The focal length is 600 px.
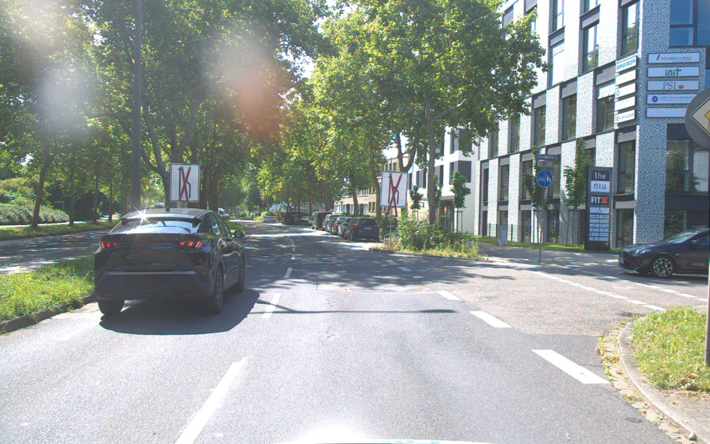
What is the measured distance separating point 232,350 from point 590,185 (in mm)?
24595

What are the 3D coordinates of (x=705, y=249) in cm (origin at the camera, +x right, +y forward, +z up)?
(984, 1704, -85)

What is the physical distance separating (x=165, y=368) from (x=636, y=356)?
194 inches

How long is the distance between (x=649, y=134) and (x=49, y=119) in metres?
36.5

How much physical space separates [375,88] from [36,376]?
93.8 feet

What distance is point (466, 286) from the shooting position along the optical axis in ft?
44.7

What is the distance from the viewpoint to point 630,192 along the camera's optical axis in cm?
3241

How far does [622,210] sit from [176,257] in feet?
115

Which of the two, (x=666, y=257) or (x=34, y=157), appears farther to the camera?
(x=34, y=157)

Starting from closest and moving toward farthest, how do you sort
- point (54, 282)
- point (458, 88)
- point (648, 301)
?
1. point (54, 282)
2. point (648, 301)
3. point (458, 88)

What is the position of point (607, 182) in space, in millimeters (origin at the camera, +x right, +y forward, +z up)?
(11694, 28305, 1600)

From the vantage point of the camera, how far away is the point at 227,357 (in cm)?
655

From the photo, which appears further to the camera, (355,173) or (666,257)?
(355,173)

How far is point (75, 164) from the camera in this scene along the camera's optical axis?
58.6 m

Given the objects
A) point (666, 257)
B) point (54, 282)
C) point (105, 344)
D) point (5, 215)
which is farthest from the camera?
point (5, 215)

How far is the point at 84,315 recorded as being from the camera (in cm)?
857

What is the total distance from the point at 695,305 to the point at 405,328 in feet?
18.3

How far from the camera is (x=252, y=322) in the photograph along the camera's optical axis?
8.74m

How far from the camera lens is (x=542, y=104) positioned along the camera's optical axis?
42412 mm

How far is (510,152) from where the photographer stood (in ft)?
158

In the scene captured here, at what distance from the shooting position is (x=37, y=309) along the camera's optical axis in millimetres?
9170

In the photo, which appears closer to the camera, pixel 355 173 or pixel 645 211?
pixel 645 211

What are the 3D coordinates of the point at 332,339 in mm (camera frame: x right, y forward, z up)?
(-357, 7675, -1481)
